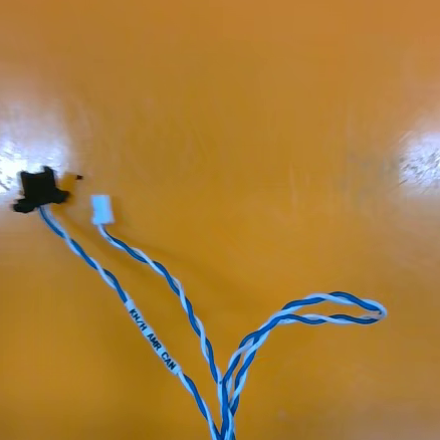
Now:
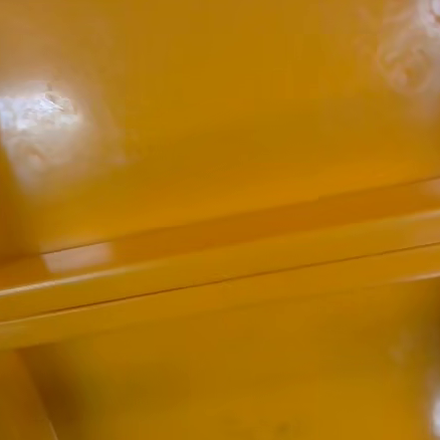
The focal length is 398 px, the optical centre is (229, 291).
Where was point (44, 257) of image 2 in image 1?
out of view
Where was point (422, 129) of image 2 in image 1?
out of view
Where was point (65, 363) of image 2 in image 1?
out of view
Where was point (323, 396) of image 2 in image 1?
out of view
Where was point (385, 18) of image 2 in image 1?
out of view
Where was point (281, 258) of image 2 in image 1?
out of view
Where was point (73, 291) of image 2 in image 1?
out of view
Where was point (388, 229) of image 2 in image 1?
out of view
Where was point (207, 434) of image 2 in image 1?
out of view
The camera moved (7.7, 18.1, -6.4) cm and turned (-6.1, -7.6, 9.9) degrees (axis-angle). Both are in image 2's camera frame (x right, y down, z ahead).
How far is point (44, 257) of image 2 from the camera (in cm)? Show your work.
Match in image 1: out of view, so can't triangulate
Depth by eye ≈ 23.3 cm
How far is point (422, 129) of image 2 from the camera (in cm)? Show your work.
Match in image 1: out of view, so can't triangulate
Depth by eye ≈ 21.5 cm
